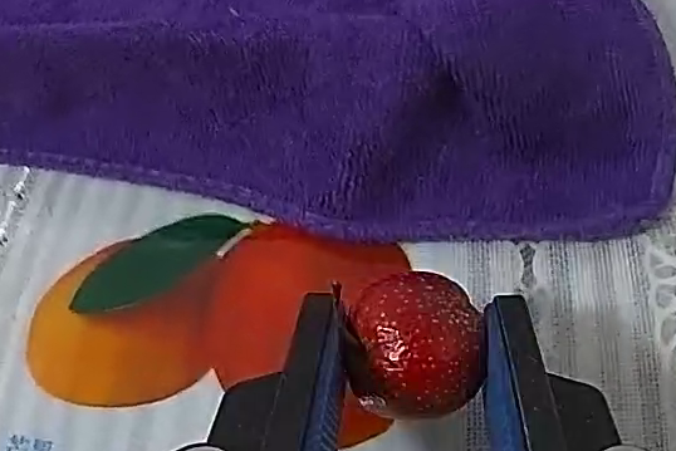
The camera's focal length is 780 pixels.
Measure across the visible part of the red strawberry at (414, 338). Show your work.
True size ≈ 2.3 cm
Edges: (409, 270), (421, 418)
Size in the image = √((421 − 409)² + (418 − 270)²) = 148 px
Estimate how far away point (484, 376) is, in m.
0.11
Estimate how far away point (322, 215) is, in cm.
15.7
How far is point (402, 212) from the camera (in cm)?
15.4
